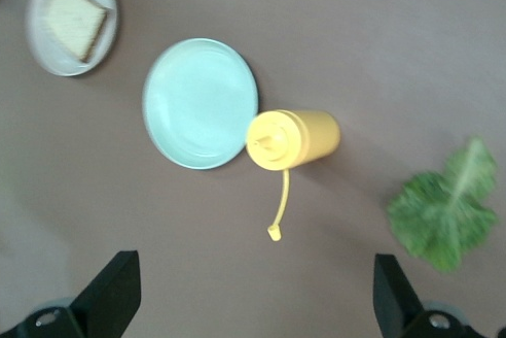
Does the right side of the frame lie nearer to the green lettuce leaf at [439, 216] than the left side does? Yes.
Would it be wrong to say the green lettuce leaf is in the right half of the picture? No.
